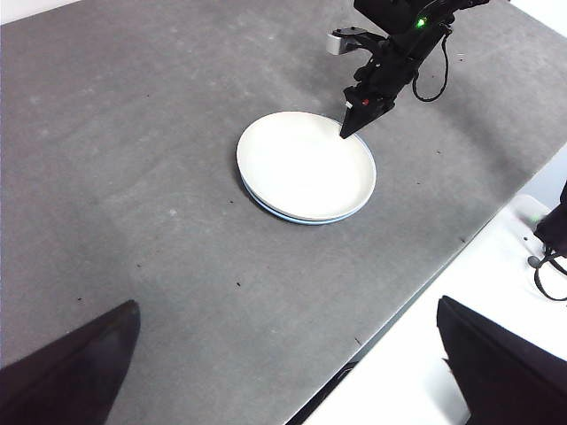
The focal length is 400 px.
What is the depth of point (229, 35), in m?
0.745
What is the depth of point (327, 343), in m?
0.472
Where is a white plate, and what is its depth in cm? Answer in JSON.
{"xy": [312, 174], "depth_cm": 58.4}
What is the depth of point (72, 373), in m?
0.090
